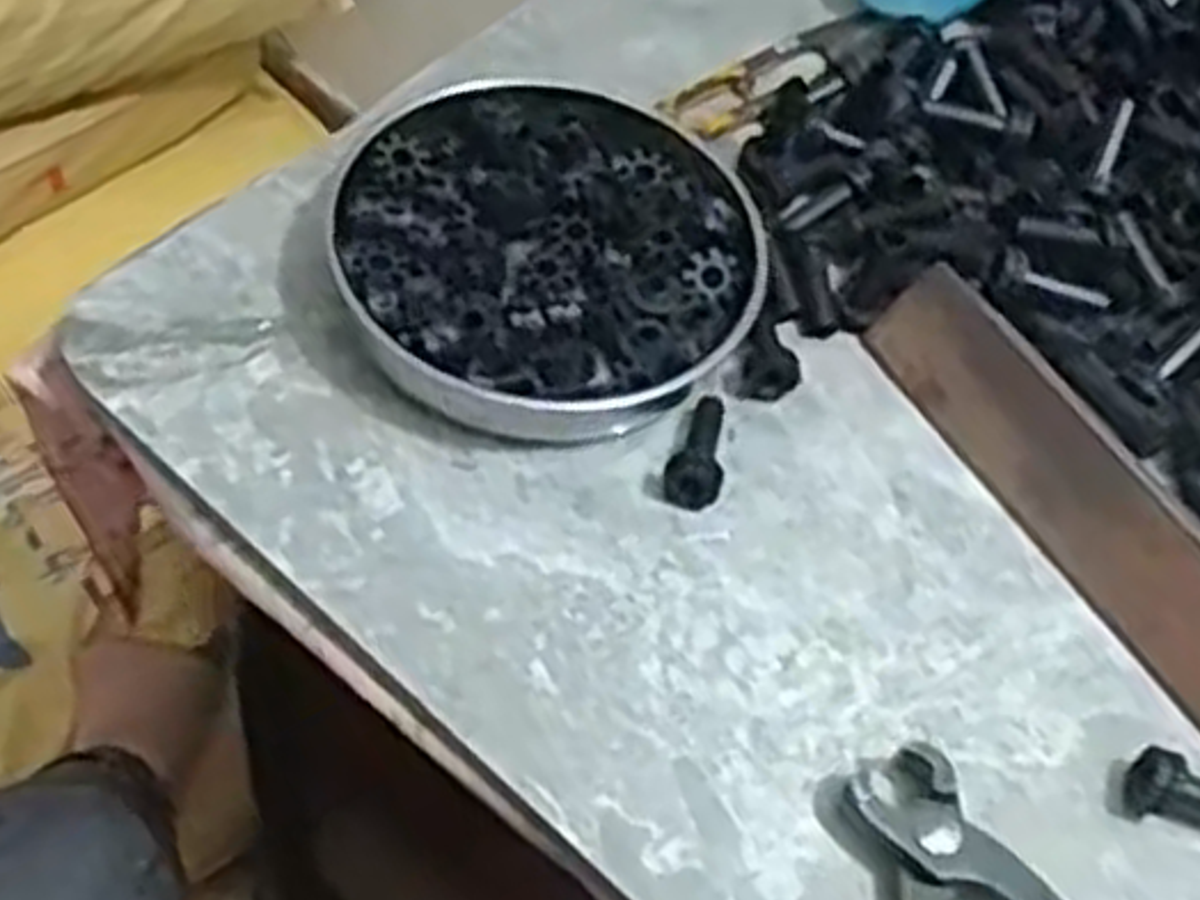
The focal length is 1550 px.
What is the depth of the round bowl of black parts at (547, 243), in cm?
50.7
